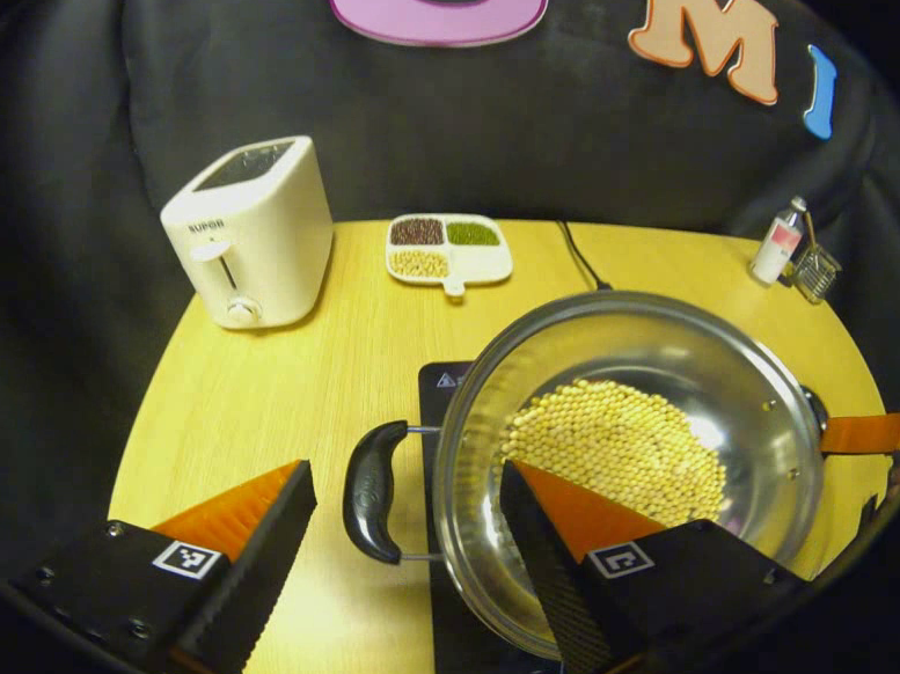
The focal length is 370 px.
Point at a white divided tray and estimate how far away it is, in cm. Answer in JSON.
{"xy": [448, 248], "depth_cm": 43.8}
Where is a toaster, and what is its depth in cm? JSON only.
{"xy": [251, 234], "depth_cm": 27.1}
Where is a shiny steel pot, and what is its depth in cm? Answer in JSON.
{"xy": [633, 447], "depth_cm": 19.3}
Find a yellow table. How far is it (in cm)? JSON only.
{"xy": [243, 402], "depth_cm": 29.7}
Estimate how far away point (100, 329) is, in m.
0.407
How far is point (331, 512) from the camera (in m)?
0.230
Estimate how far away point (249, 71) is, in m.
0.335
